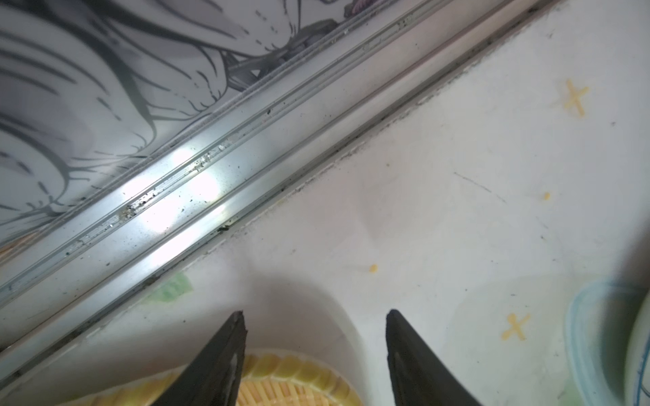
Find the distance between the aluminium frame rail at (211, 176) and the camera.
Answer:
About 5.7in.
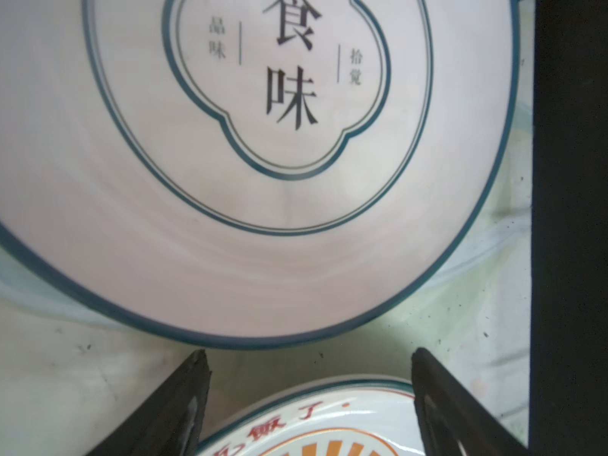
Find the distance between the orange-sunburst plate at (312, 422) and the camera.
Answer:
About 4.5in.
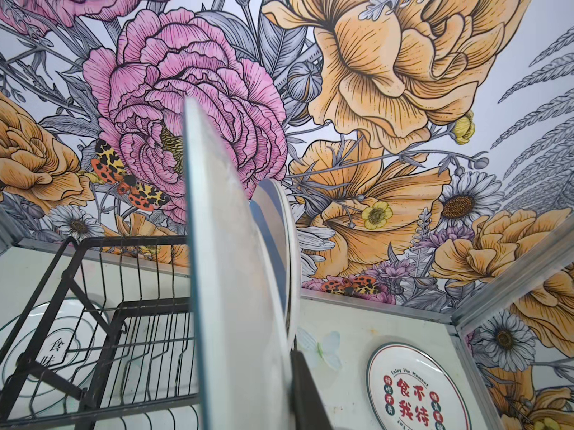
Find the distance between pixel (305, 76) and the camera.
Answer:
About 14.1in.
